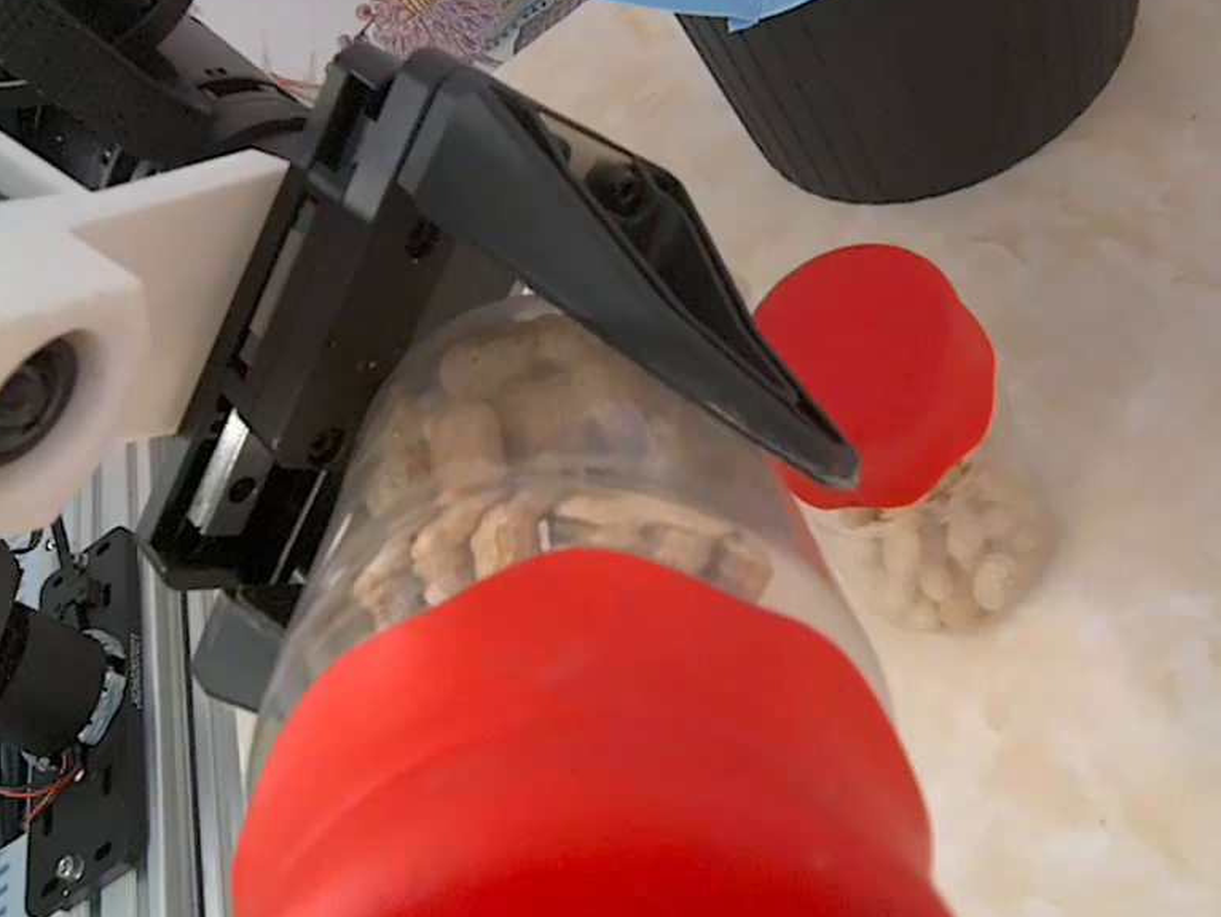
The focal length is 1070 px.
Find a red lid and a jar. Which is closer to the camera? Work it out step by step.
Red lid: at (874, 326), depth ≈ 30.2 cm
Jar: at (969, 531), depth ≈ 35.9 cm
Comparison: 30.2 < 35.9
Closer: red lid
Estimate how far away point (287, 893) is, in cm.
7.6
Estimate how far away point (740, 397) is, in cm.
16.3
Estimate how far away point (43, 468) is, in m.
0.130
